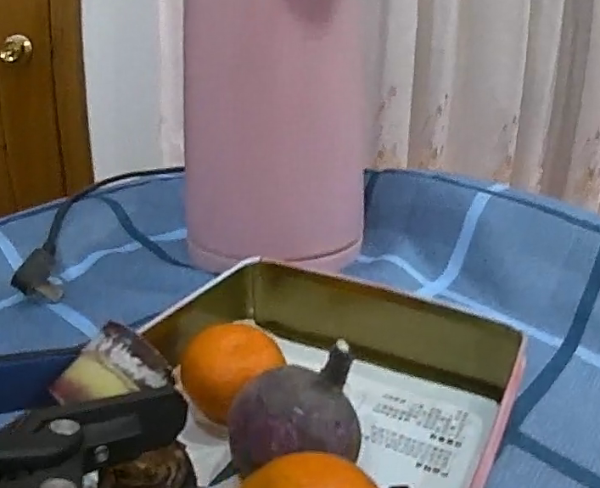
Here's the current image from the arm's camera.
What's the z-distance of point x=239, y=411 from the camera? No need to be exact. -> 18 centimetres
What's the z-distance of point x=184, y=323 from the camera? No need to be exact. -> 24 centimetres
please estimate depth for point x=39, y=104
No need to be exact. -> 93 centimetres
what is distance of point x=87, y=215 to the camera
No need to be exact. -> 42 centimetres
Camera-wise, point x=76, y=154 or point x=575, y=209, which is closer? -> Point x=575, y=209
